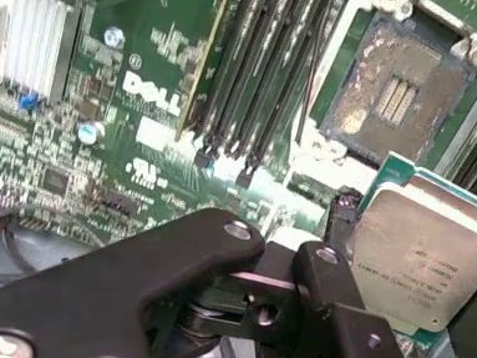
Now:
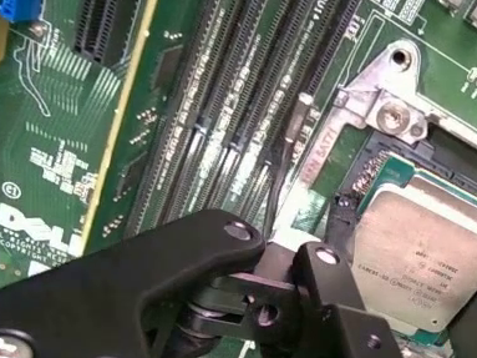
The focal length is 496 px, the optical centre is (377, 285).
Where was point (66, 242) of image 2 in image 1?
[168, 101]
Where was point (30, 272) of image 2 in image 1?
[140, 126]
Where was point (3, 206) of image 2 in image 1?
[128, 73]
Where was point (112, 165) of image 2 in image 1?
[221, 17]
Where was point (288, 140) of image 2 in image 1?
[321, 19]
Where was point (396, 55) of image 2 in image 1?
out of view
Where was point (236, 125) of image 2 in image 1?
[288, 9]
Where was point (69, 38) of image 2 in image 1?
out of view
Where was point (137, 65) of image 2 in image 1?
out of view
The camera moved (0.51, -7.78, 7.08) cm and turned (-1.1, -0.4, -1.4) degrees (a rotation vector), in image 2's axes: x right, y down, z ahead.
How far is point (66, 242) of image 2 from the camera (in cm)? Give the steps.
In image 1: (168, 101)
Lens distortion: small
With the camera's turn undone = (168, 101) rotated by (1.1, 0.4, 1.4) degrees = (175, 86)
Parallax in y = 86 − 242 = -156 px
Pixels from centre = 86 − 285 = -199 px
Depth = (focal length × move down − pixels from centre × move ahead) ÷ parallax = (496 × (-7.78) − (-199) × 7.08) ÷ (-156) = (-3858.88 − (-1408.92)) ÷ (-156) = -2449.96 ÷ (-156) = 15.7 cm
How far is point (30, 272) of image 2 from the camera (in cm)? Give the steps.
In image 1: (140, 126)
Lens distortion: too large to triangulate
Estimated depth ≈ 16.0 cm
